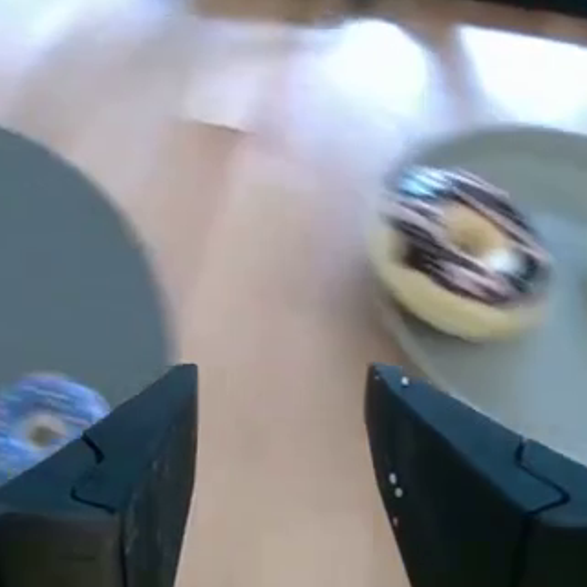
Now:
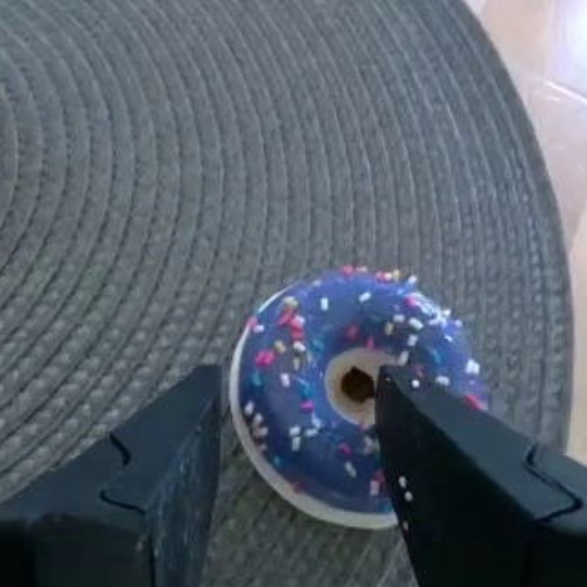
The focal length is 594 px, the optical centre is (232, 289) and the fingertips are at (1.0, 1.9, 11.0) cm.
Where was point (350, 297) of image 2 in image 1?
[25, 393]
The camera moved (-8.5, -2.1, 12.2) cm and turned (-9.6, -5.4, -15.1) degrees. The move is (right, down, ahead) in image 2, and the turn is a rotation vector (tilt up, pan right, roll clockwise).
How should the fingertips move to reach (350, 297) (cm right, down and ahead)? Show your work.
Match in image 1: (25, 393)
Lens distortion: small
Without the rotation = (25, 393) rotated by (9.6, 5.4, 15.1) degrees = (81, 244)
Parallax in x = 81 − 350 = -269 px
Pixels from centre = 81 − 232 = -151 px
Depth = (focal length × move right − pixels from centre × move ahead) / parallax = (594 × (-8.5) − (-151) × 12.2) / (-269) = (-5049 − (-1842.2)) / (-269) = -3206.8 / (-269) = 11.9 cm
Right of the camera = (x − centre x) × depth / focal length = (350 − 232) × 11.9 / 594 = 2.4 cm
Down from the camera = (y − centre y) × depth / focal length = (297 − 289) × 11.9 / 594 = 0.2 cm
Offset = (right, down, depth) − fingertips = (2.4, 0.2, 11.9) − (1.0, 1.9, 11.0) = (1.4, -1.7, 0.9) cm
Between the fingers? maybe
